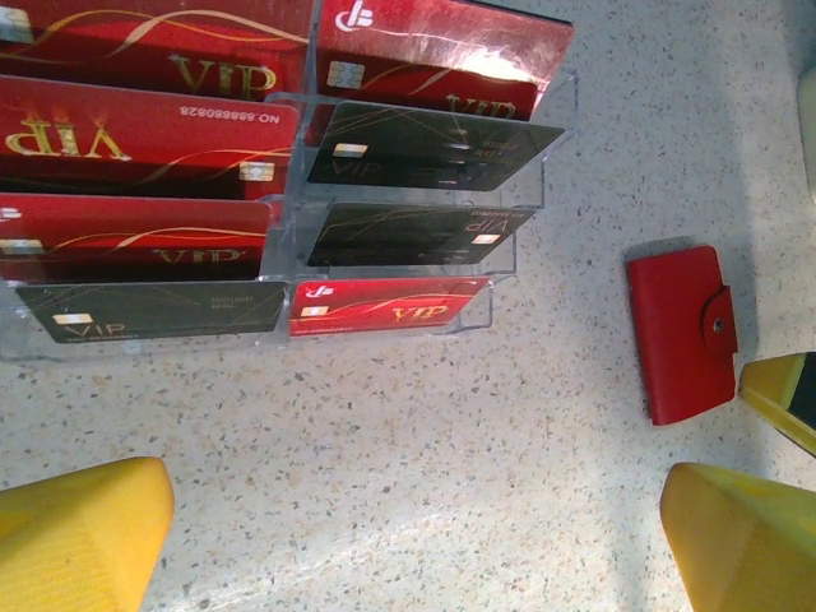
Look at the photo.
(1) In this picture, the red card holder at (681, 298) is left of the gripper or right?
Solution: right
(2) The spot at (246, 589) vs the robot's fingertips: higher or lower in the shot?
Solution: lower
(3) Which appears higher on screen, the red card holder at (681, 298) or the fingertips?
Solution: the red card holder at (681, 298)
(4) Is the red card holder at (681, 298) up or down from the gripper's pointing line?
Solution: down
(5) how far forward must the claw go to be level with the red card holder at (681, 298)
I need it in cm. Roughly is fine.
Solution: 22 cm
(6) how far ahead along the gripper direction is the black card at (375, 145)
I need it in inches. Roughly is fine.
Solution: 4 in
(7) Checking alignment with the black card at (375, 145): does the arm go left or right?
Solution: left
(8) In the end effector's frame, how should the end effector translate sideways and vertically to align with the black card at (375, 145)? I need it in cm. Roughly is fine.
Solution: left by 1 cm, then up by 4 cm
